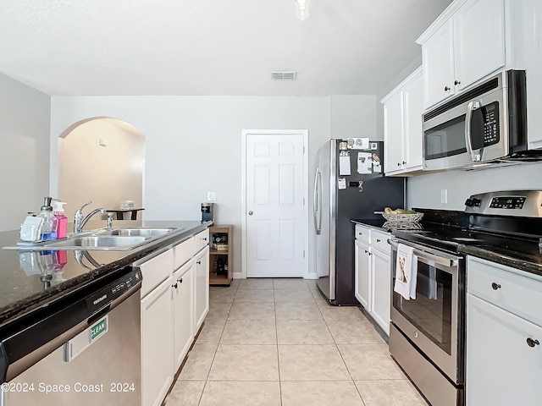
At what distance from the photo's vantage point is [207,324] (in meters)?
2.72

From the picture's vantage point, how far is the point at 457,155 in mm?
1846

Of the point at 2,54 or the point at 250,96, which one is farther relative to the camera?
the point at 250,96

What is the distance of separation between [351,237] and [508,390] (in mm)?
2043

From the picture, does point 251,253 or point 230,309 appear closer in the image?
point 230,309

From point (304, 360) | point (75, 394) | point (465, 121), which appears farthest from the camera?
point (304, 360)

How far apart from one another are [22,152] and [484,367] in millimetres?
4982

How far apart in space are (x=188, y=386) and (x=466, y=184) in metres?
2.38

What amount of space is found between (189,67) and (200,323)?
265cm

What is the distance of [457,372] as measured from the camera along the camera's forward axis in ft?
4.61

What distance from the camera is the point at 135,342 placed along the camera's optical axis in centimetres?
122

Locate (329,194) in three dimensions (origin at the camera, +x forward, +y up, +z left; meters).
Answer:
(3.19, 0.08, -0.62)

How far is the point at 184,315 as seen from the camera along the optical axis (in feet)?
6.43

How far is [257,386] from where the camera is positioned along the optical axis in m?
1.83

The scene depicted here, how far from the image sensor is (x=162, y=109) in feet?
14.1

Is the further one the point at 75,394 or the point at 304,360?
the point at 304,360

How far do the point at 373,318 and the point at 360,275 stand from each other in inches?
16.3

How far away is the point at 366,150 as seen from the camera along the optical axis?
3.15 metres

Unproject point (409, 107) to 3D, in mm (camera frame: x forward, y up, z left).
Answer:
(2551, 802, -1166)

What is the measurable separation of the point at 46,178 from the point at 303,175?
3.60 m

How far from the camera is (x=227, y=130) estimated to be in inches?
169

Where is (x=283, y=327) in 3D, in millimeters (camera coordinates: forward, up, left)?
(2656, -1096, -108)

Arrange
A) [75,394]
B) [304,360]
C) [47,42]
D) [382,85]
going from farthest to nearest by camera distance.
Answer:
[382,85] > [47,42] > [304,360] > [75,394]
